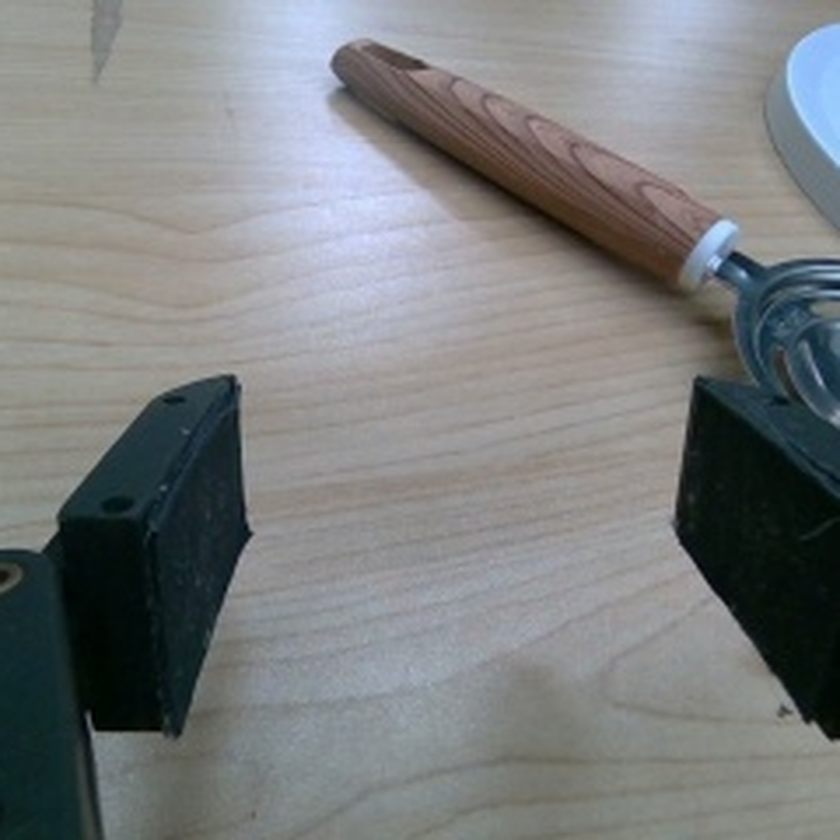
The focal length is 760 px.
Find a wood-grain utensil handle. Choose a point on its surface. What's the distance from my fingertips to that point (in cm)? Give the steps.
Where the fingertips would meet: at (456, 433), depth ≈ 11.2 cm
Wood-grain utensil handle: at (642, 218), depth ≈ 17.4 cm
Forward = object depth − fingertip depth = 17.4 − 11.2 = 6.2 cm
Right of the fingertips ≈ 4.8 cm
Down from the fingertips ≈ -4.8 cm
Straight-line distance = √(forward² + right² + down²) = √(6.2² + 4.8² + (-4.8)²) = 9.2 cm
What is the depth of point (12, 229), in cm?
16.5
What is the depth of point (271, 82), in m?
0.22
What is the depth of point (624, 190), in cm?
17.6
